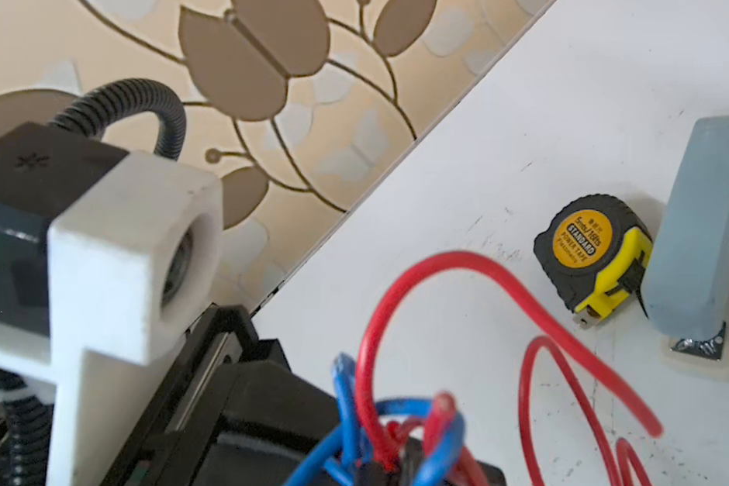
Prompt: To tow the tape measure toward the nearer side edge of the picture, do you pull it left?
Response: No

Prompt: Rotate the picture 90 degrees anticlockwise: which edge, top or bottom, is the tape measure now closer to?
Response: Top

